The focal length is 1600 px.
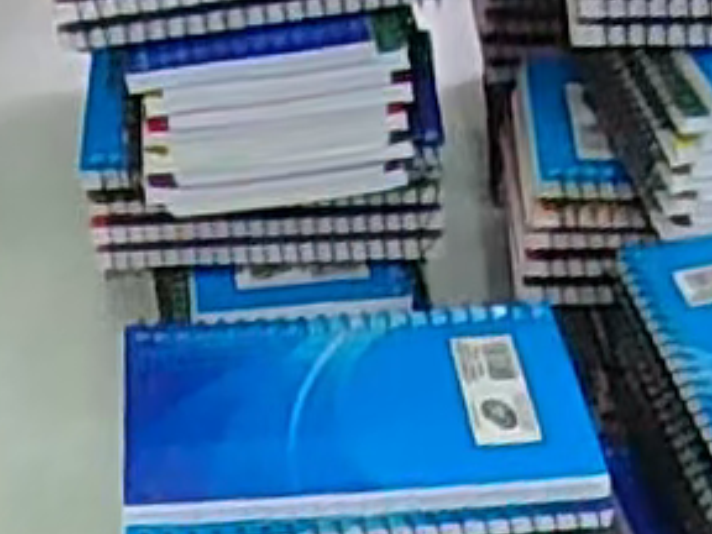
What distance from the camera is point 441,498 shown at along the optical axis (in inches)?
16.88

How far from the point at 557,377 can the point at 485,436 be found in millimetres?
33

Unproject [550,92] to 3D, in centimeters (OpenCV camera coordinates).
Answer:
(7.2, -6.4, 59.5)

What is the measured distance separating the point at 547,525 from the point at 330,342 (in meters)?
0.091

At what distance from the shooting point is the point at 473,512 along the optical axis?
1.406ft

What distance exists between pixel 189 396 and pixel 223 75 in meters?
0.125

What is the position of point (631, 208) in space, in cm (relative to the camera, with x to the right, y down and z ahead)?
(9.5, -2.0, 55.0)

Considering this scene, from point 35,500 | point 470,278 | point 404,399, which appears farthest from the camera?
point 470,278

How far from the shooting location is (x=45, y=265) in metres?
0.702

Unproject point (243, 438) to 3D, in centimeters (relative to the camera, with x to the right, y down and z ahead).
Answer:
(-3.1, 4.7, 44.1)

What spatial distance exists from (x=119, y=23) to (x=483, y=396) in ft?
0.566

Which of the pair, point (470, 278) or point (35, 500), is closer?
point (35, 500)

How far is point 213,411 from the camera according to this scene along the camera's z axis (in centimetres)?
44.6

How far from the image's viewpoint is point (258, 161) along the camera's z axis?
1.782 feet

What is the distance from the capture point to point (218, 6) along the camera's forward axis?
0.522 meters

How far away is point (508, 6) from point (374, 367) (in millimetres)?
277

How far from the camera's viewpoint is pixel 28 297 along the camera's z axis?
0.687m

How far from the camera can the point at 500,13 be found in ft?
2.300

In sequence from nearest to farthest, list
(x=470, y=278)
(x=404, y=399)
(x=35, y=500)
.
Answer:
(x=404, y=399) < (x=35, y=500) < (x=470, y=278)

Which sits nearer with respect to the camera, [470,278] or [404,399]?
[404,399]

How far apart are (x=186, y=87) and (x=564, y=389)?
16.2 centimetres

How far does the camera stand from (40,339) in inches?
26.22
